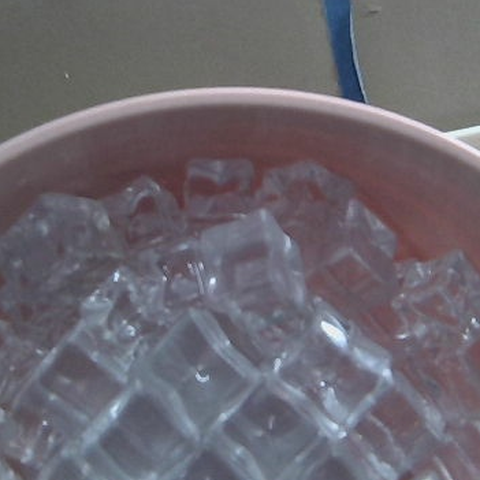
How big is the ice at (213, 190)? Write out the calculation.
Actual span ≈ 1.8 cm
Endpoints: (183, 190), (252, 190)
Apparent span = 252 - 183 = 69 px
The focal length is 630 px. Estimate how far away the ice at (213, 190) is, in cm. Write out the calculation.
Distance = focal length × actual span / apparent span = 630 × 1.8 / 69 = 16.4 cm
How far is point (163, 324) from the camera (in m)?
0.17
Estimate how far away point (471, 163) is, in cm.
12.7
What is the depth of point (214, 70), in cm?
22.7
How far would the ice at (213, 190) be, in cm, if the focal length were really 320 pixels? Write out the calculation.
Distance = focal length × actual span / apparent span = 320 × 1.8 / 69 = 8.3 cm
